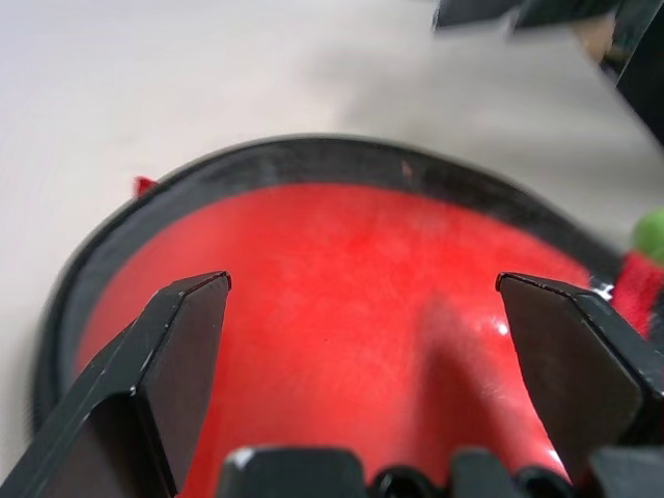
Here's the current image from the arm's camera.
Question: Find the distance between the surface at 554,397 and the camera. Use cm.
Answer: 8.0 centimetres

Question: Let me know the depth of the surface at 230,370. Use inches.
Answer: 4.2 inches

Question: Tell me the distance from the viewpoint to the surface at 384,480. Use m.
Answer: 0.068 metres

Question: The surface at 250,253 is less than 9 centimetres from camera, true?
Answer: No

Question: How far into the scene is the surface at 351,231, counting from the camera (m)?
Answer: 0.154 metres

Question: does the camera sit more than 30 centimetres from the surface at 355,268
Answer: No

